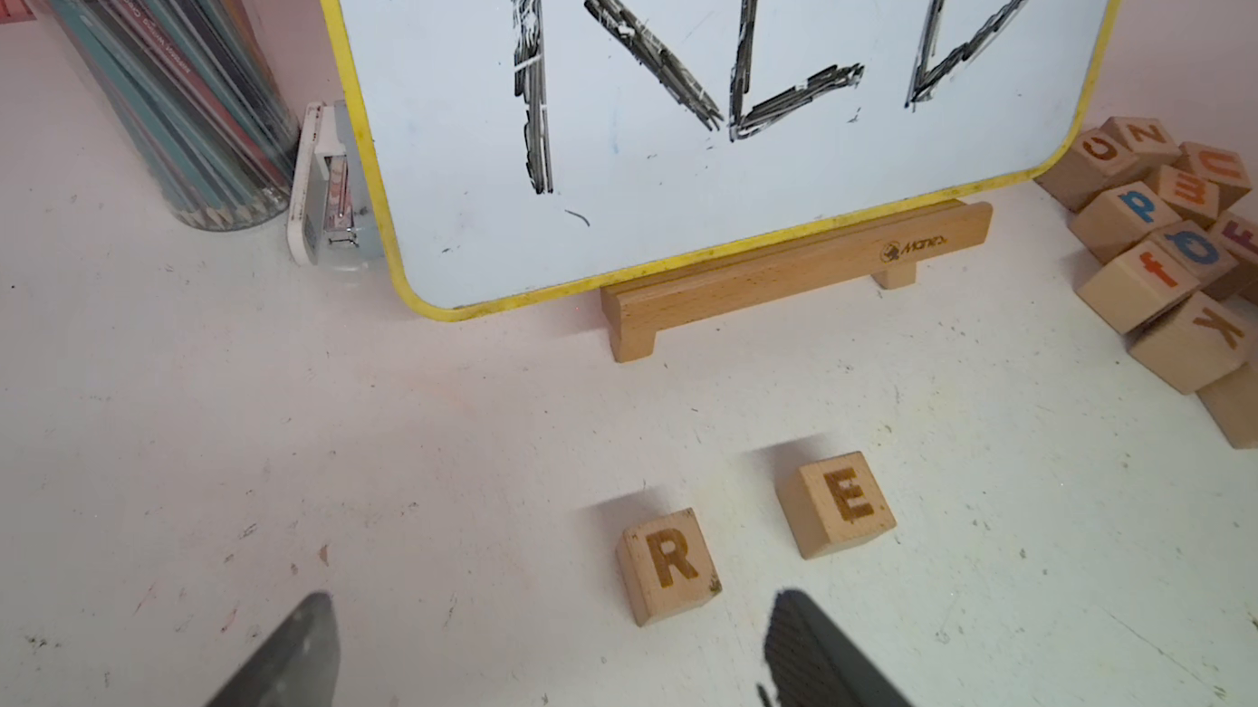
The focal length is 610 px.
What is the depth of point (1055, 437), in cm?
28.7
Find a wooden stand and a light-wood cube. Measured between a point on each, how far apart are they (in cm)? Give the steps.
Wooden stand: at (885, 245), depth ≈ 27.7 cm
Light-wood cube: at (661, 551), depth ≈ 22.8 cm
Gap across the image ≈ 15.6 cm
Depth gap = 27.7 - 22.8 = 4.9 cm
Distance = √(gap across the image² + depth gap²) = √(15.6² + 4.9²) = 16.4 cm
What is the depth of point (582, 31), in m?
0.22
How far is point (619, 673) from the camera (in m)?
0.23
